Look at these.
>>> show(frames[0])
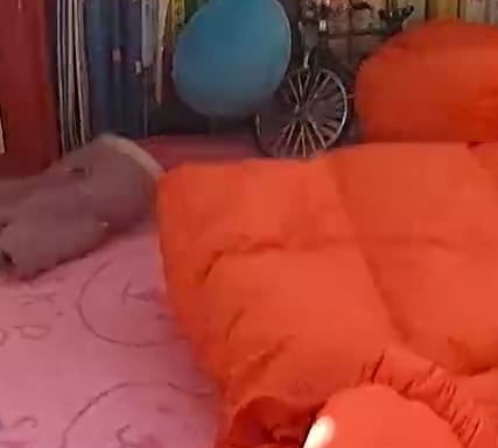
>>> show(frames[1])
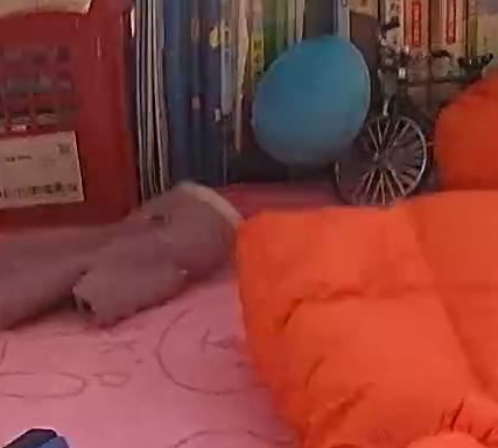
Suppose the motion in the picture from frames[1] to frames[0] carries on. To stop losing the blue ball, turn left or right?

left

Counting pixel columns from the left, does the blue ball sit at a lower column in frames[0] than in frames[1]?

yes

